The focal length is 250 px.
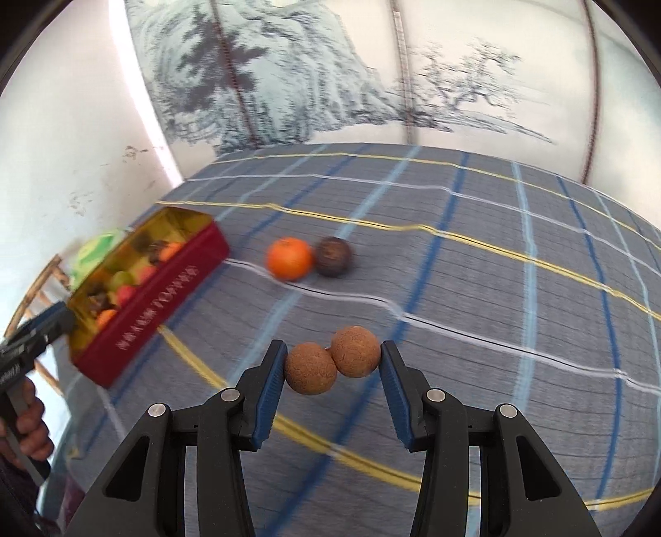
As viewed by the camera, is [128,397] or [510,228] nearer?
[128,397]

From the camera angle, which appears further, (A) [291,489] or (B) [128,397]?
(B) [128,397]

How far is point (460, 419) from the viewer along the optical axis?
0.208 feet

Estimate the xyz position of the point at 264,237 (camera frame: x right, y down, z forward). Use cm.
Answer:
(-8.1, -5.1, 29.7)

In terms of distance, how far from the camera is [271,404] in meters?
0.09

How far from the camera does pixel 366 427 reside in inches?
5.39

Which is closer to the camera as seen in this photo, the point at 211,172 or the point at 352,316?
the point at 352,316

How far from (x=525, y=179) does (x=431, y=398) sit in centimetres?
44.7

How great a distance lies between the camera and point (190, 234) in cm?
33.4

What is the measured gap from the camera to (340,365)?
0.367 feet

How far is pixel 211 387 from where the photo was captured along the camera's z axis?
17.0cm

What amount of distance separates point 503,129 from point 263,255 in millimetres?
597

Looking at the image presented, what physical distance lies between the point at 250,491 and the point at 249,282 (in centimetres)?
18.9

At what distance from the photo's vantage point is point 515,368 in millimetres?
138

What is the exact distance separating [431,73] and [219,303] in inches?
25.04

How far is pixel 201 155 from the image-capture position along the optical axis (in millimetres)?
832

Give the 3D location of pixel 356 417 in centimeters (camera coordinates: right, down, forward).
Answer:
(1.6, 8.6, 14.3)
